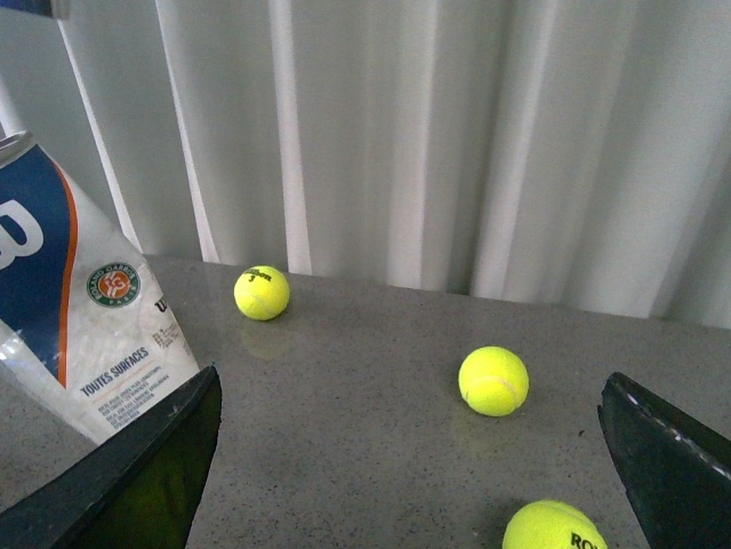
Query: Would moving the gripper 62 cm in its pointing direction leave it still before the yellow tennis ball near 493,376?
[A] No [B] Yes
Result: [A] No
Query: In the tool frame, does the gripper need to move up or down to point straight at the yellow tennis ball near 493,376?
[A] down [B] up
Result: [A] down
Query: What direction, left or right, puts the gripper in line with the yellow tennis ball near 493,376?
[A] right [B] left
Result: [A] right
